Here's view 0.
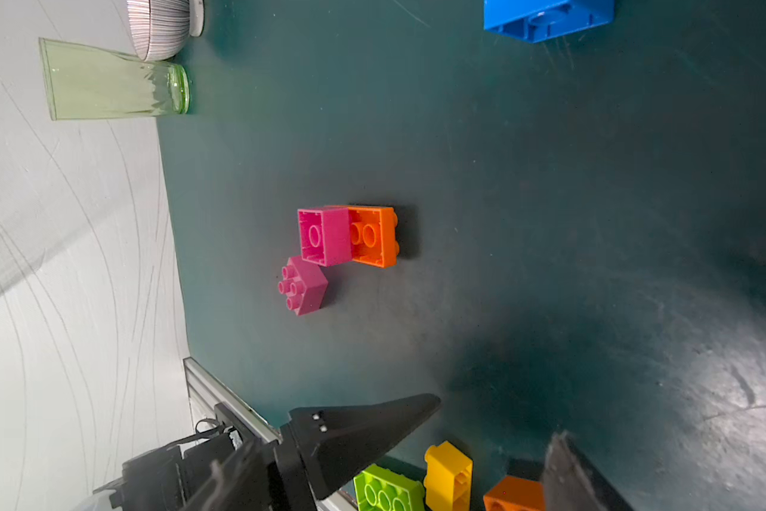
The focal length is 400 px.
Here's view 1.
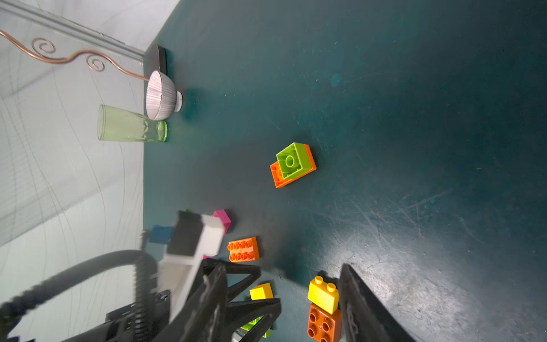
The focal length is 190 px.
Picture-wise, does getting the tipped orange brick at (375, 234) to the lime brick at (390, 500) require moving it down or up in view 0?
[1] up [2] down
[2] down

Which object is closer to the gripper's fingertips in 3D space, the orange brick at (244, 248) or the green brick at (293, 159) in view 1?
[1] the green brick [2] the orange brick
[1] the green brick

